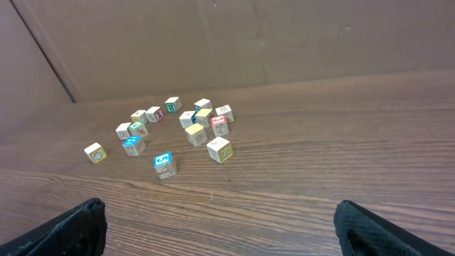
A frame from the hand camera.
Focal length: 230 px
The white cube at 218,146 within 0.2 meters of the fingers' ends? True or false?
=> false
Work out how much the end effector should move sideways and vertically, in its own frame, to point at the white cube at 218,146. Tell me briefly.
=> It's 0.013 meters to the left and 0.120 meters down.
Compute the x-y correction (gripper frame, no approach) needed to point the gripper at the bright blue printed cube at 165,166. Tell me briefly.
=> Go 0.103 meters to the left and 0.151 meters down.
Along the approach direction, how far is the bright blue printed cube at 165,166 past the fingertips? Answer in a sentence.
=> Only counting the approach direction, the bright blue printed cube at 165,166 is forward of the fingertip plane by 0.255 meters.
